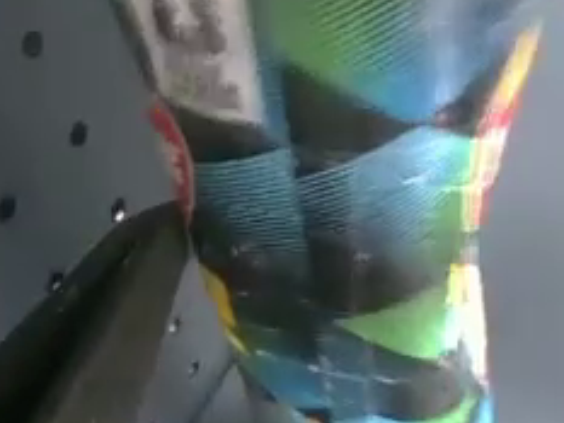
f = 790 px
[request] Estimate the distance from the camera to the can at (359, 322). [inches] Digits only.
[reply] 4.9
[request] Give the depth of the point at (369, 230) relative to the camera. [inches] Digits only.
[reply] 4.3
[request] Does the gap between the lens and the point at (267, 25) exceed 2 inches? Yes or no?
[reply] Yes.
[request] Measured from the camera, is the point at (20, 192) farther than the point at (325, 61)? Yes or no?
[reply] Yes.
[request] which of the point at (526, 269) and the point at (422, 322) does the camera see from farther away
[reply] point at (526, 269)
